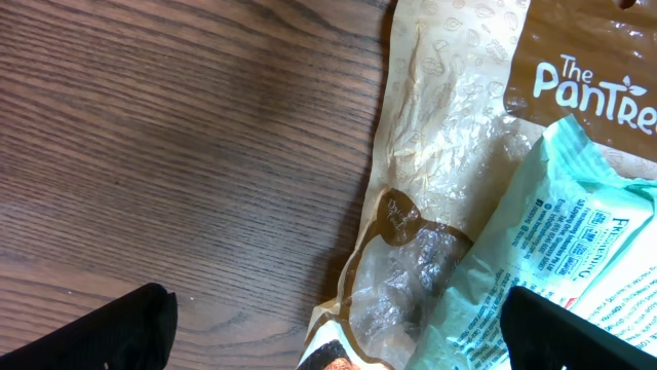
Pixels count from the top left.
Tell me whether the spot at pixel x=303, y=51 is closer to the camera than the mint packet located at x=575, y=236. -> No
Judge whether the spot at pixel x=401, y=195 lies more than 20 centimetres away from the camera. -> No
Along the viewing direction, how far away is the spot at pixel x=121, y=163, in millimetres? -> Approximately 156 millimetres
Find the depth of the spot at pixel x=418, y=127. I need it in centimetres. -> Approximately 12.1 centimetres
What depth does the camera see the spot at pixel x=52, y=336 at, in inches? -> Approximately 2.5 inches
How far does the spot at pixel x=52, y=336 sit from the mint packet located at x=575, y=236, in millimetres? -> Approximately 124 millimetres
